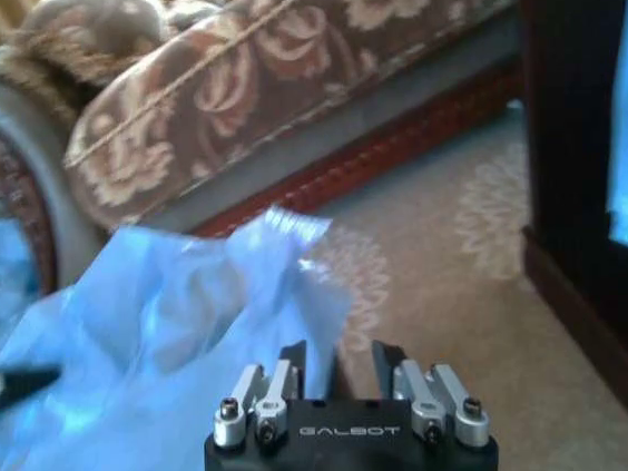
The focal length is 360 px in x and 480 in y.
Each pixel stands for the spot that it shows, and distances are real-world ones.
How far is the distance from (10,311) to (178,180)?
2.385 ft

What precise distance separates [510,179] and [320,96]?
44.8 centimetres

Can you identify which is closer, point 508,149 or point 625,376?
point 625,376

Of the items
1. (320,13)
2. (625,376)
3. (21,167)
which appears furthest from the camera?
(21,167)

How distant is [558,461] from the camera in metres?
0.447

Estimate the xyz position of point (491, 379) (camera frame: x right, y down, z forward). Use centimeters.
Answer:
(27.3, 16.6, 54.9)

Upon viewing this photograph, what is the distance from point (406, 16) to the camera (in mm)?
707

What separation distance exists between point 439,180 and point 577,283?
0.450m

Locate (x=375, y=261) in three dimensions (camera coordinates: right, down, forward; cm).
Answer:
(14.1, 4.4, 82.9)

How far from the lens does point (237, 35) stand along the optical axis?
0.719 meters

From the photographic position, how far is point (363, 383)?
0.636m

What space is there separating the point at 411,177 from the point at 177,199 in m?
0.593

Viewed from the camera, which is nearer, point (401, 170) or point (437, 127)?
point (437, 127)

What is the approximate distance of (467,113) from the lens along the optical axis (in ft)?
2.870

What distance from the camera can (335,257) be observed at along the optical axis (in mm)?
895

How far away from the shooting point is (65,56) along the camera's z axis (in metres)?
0.825

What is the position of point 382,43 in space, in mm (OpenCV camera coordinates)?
(136, -286, 719)

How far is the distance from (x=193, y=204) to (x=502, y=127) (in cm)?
80.7

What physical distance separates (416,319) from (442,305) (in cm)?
5.1

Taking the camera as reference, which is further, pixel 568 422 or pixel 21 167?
pixel 21 167

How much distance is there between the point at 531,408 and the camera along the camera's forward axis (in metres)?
0.498

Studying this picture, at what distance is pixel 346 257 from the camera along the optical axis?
87.7 centimetres

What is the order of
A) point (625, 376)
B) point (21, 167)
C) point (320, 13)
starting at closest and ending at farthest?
point (625, 376)
point (320, 13)
point (21, 167)
